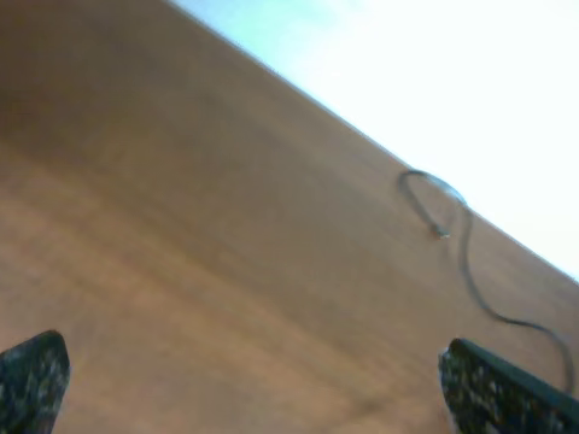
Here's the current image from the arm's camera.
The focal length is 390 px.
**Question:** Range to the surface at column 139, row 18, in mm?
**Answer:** 636

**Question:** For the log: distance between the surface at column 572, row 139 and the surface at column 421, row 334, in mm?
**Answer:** 393

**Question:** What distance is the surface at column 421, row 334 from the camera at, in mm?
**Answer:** 563

